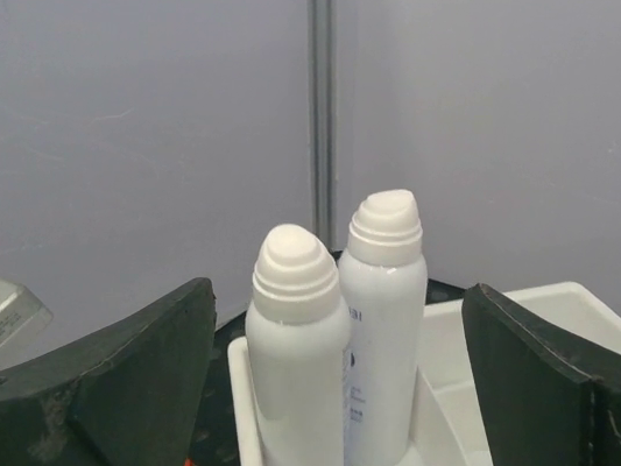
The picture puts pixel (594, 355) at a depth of 8.5 centimetres.
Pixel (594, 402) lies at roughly 6.9 centimetres from the camera.
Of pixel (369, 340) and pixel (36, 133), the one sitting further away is pixel (36, 133).
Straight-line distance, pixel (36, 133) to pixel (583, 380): 59.7 centimetres.
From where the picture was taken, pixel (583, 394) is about 7.3 centimetres away.
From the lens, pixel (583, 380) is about 7.3 centimetres away.
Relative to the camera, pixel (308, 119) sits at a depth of 77.8 centimetres.
